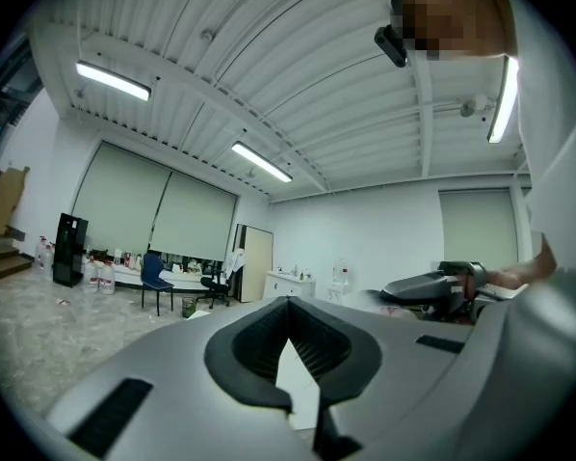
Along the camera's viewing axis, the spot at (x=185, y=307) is 1.87 m out.
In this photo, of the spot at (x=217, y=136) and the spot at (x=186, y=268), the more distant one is the spot at (x=186, y=268).
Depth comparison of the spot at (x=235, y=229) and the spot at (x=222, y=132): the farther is the spot at (x=235, y=229).
